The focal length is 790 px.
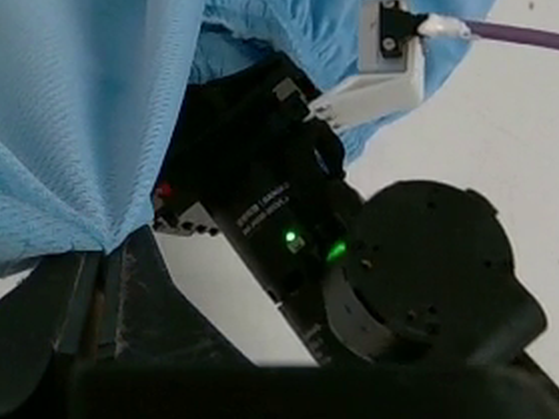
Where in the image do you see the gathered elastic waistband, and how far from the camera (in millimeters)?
(285, 29), 444 millimeters

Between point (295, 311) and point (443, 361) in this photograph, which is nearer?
point (443, 361)

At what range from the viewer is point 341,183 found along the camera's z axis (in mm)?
361

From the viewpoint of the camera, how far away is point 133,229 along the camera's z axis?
135 mm

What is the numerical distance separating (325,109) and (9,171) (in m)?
0.249

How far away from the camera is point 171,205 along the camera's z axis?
1.195ft

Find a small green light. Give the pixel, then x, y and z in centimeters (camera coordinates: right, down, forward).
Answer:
(291, 239), at (0.4, 1.3, 35.2)

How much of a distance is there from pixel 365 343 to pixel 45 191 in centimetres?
18.8

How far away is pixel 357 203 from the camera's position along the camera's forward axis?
356mm

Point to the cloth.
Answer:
[37,21]

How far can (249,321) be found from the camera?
57.5 cm

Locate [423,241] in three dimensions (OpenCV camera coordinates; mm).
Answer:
(49, 11, 288)

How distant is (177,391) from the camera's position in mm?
35

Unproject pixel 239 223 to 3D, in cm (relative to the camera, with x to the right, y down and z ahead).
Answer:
(-1.9, 0.6, 36.0)

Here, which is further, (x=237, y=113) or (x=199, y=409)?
(x=237, y=113)

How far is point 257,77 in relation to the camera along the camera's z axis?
366mm

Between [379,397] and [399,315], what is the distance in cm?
24.7

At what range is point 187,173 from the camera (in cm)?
36.4

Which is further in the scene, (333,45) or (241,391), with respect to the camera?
(333,45)

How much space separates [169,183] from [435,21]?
0.145m
